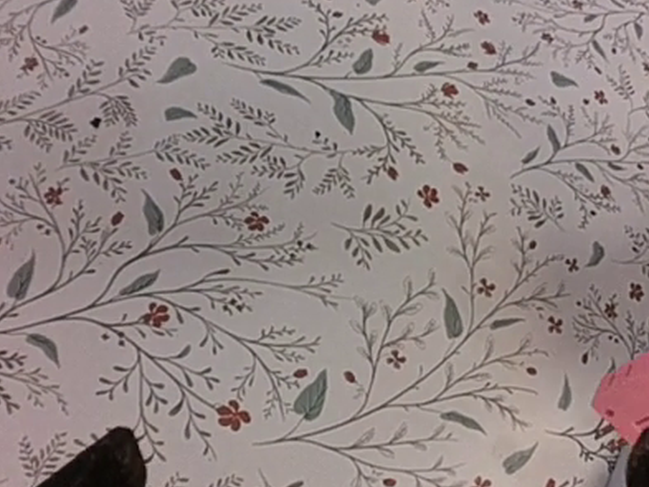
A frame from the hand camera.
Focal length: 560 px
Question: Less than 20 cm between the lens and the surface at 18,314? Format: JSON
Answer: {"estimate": false}

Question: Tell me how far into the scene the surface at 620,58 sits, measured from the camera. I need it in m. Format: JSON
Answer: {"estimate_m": 0.526}

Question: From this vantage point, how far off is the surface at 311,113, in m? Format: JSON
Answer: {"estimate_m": 0.413}

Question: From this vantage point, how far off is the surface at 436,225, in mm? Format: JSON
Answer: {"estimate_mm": 401}

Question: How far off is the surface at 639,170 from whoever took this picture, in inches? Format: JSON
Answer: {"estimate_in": 18.5}

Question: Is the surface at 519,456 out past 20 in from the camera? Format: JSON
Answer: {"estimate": false}

